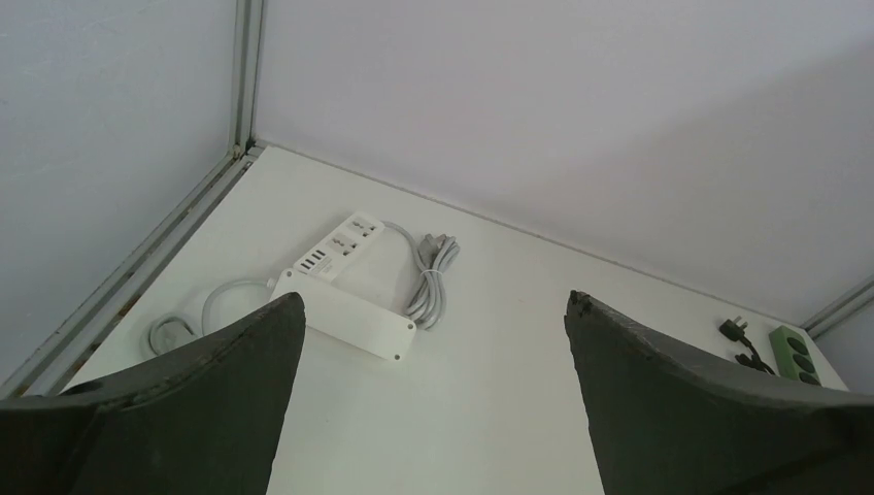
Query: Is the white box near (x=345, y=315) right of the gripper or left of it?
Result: Relative to my fingers, the white box near (x=345, y=315) is on my left.
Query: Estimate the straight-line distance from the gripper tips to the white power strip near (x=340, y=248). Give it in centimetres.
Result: The distance separating the white power strip near (x=340, y=248) from the fingertips is 43.5 centimetres.
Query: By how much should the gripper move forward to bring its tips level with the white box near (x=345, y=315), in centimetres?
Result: The gripper's remaining advance to be level with the white box near (x=345, y=315) is 17.1 centimetres.
